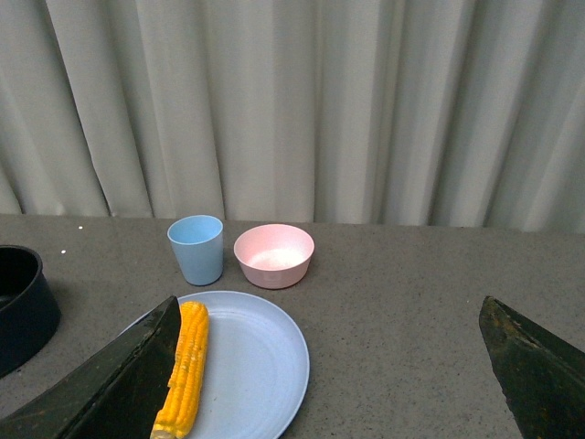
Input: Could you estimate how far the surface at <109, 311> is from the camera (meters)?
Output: 0.496 meters.
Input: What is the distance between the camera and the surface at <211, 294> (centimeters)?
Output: 47.8 centimeters.
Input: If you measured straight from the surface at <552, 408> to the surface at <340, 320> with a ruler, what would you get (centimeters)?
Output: 41.0 centimeters.
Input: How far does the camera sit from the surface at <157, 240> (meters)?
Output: 0.642 meters.
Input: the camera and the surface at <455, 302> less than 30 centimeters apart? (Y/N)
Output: N.
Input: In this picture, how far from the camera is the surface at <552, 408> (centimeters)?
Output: 7.5 centimeters.
